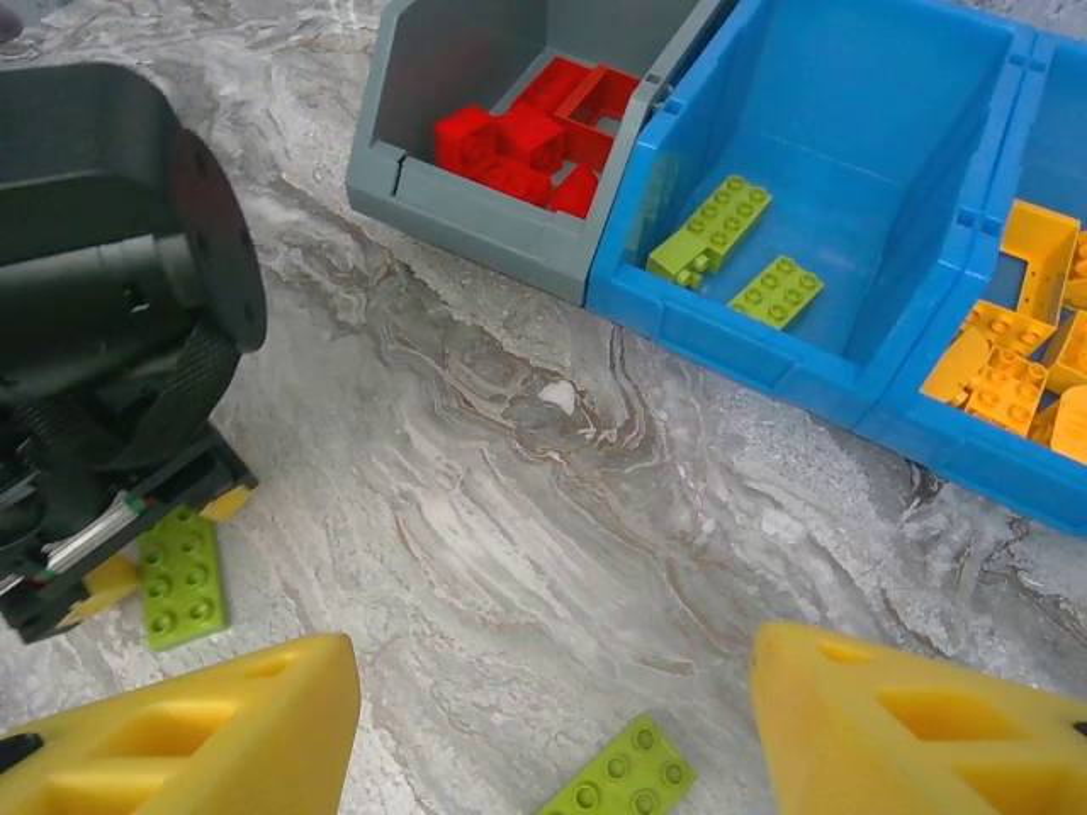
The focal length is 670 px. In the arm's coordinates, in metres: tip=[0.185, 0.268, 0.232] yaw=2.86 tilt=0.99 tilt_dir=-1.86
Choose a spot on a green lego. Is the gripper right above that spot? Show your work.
Green lego: at (639, 776)
Spot straight below the gripper: (544, 763)
Offset right in the image ≈ 0.037 m
Offset up in the image ≈ -0.006 m
Image right, in the arm's axes = (cos(yaw), sin(yaw)) = (cos(2.86), sin(2.86)) = (-0.961, 0.278)
Image up, in the arm's axes = (-sin(yaw), cos(yaw)) = (-0.278, -0.961)
Move = offset right × image right + offset up × image up = 0.037 × (-0.961, 0.278) + (-0.006) × (-0.278, -0.961) = (-0.034, 0.016) m
New position = tip + move = (0.185, 0.268) + (-0.034, 0.016) = (0.151, 0.284) m
Distance to move = √((-0.034)² + 0.016²) = 0.038 m
Lined up (within 0.02 m)? 0.038 ≥ 0.02, so no
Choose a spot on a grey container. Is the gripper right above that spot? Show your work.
Grey container: at (447, 55)
Spot straight below the gripper: (544, 763)
Offset right in the image ≈ -0.055 m
Offset up in the image ≈ 0.375 m
Image right, in the arm's axes = (cos(yaw), sin(yaw)) = (cos(2.86), sin(2.86)) = (-0.961, 0.278)
Image up, in the arm's axes = (-sin(yaw), cos(yaw)) = (-0.278, -0.961)
Move = offset right × image right + offset up × image up = -0.055 × (-0.961, 0.278) + 0.375 × (-0.278, -0.961) = (-0.051, -0.376) m
New position = tip + move = (0.185, 0.268) + (-0.051, -0.376) = (0.134, -0.108) m
Distance to move = √((-0.051)² + (-0.376)²) = 0.379 m
Lined up (within 0.02 m)? 0.379 ≥ 0.02, so no
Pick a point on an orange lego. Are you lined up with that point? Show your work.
Orange lego: at (1006, 398)
Spot straight below the gripper: (544, 763)
Offset right in the image ≈ 0.246 m
Offset up in the image ≈ 0.167 m
Image right, in the arm's axes = (cos(yaw), sin(yaw)) = (cos(2.86), sin(2.86)) = (-0.961, 0.278)
Image up, in the arm's axes = (-sin(yaw), cos(yaw)) = (-0.278, -0.961)
Move = offset right × image right + offset up × image up = 0.246 × (-0.961, 0.278) + 0.167 × (-0.278, -0.961) = (-0.283, -0.092) m
New position = tip + move = (0.185, 0.268) + (-0.283, -0.092) = (-0.098, 0.176) m
Distance to move = √((-0.283)² + (-0.092)²) = 0.298 m
Lined up (within 0.02 m)? 0.298 ≥ 0.02, so no
